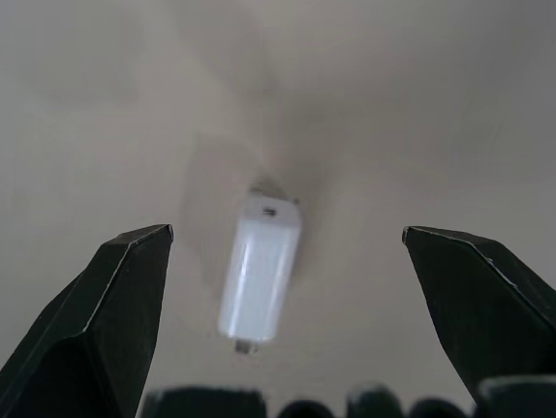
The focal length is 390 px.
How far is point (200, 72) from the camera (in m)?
0.17
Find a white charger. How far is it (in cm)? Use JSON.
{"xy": [269, 221], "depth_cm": 15.1}
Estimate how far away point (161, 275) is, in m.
0.10
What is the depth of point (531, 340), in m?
0.06
